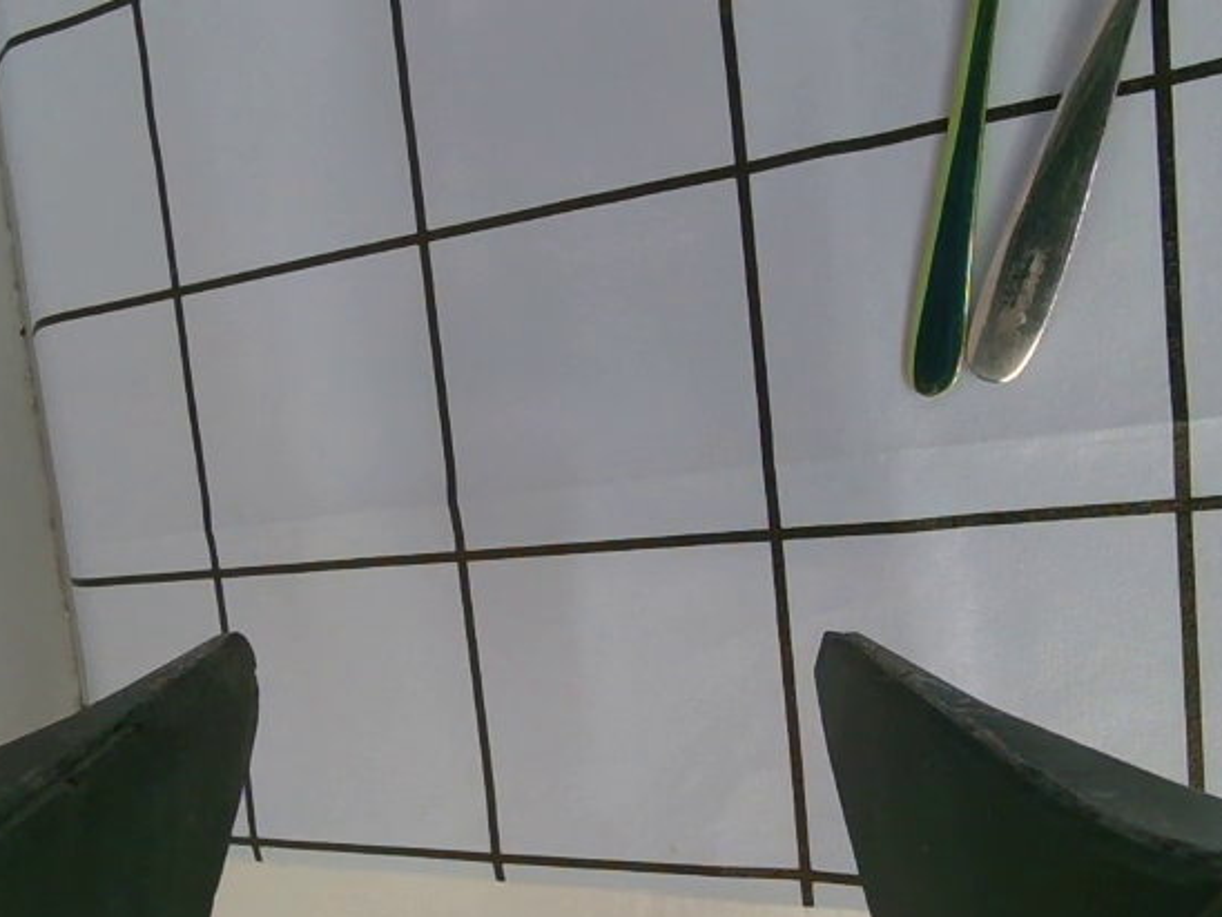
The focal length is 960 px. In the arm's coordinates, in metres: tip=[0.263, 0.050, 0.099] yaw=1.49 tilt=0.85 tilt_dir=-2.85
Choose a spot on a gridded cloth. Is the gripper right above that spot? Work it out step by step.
Gridded cloth: at (473, 255)
Spot straight below the gripper: (684, 574)
Gap right in the image: about -0.054 m
Gap up in the image: about 0.079 m
Image right, in the arm's axes = (cos(yaw), sin(yaw)) = (cos(1.49), sin(1.49)) = (0.081, 0.997)
Image up, in the arm's axes = (-sin(yaw), cos(yaw)) = (-0.997, 0.081)
Move = gap right * image right + gap up * image up = -0.054 * (0.081, 0.997) + 0.079 * (-0.997, 0.081) = (-0.083, -0.047) m
Target = tip + move = (0.263, 0.050) + (-0.083, -0.047) = (0.180, 0.003) m
Length of the move = sqrt((-0.083)^2 + (-0.047)^2) = 0.095 m
Lined up (within 0.02 m)? 0.095 >= 0.02, so no
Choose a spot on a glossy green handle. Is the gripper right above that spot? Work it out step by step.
Glossy green handle: at (939, 335)
Spot straight below the gripper: (684, 574)
Gap right in the image: about 0.056 m
Gap up in the image: about 0.054 m
Image right, in the arm's axes = (cos(yaw), sin(yaw)) = (cos(1.49), sin(1.49)) = (0.081, 0.997)
Image up, in the arm's axes = (-sin(yaw), cos(yaw)) = (-0.997, 0.081)
Move = gap right * image right + gap up * image up = 0.056 * (0.081, 0.997) + 0.054 * (-0.997, 0.081) = (-0.049, 0.060) m
Target = tip + move = (0.263, 0.050) + (-0.049, 0.060) = (0.214, 0.110) m
Length of the move = sqrt((-0.049)^2 + 0.060^2) = 0.077 m
Lined up (within 0.02 m)? 0.077 >= 0.02, so no
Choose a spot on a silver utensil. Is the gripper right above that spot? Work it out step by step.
Silver utensil: at (1031, 262)
Spot straight below the gripper: (684, 574)
Gap right in the image: about 0.074 m
Gap up in the image: about 0.068 m
Image right, in the arm's axes = (cos(yaw), sin(yaw)) = (cos(1.49), sin(1.49)) = (0.081, 0.997)
Image up, in the arm's axes = (-sin(yaw), cos(yaw)) = (-0.997, 0.081)
Move = gap right * image right + gap up * image up = 0.074 * (0.081, 0.997) + 0.068 * (-0.997, 0.081) = (-0.062, 0.079) m
Target = tip + move = (0.263, 0.050) + (-0.062, 0.079) = (0.201, 0.129) m
Length of the move = sqrt((-0.062)^2 + 0.079^2) = 0.100 m
Lined up (within 0.02 m)? 0.100 >= 0.02, so no
